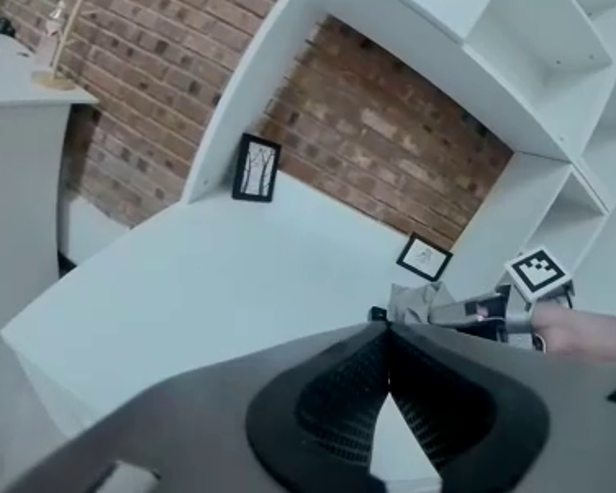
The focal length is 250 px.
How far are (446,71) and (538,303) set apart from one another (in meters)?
0.51

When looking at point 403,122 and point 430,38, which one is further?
point 403,122

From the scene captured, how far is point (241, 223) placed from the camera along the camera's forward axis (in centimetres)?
51.9

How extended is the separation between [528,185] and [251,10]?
0.94m

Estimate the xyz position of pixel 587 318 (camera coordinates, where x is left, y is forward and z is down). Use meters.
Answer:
(-0.304, 0.169, 0.103)

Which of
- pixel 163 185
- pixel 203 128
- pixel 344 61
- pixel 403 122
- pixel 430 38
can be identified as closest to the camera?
pixel 430 38

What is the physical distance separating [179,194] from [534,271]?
3.061ft

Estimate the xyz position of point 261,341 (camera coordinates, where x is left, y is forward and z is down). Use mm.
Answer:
(59, 309, 115)

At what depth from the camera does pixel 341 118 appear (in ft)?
2.13

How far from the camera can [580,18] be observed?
18.3 centimetres

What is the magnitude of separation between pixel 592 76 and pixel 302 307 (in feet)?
3.00

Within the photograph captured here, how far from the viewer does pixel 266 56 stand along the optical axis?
0.38 m

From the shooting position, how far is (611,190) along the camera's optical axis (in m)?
0.37

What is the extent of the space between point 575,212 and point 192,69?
1299mm

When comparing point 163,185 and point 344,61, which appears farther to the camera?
point 163,185

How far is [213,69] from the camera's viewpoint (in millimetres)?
624

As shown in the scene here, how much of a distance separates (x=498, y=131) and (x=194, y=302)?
800 millimetres

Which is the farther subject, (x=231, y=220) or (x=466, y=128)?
(x=466, y=128)

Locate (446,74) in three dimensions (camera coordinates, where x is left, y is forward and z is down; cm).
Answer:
(-29.8, 41.6, -39.4)

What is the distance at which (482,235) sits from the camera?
23.68 inches

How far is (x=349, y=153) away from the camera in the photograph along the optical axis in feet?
2.27

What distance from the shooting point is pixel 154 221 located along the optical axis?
1.282 feet

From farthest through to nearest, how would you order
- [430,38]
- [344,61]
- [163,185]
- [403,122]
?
[163,185] → [403,122] → [344,61] → [430,38]
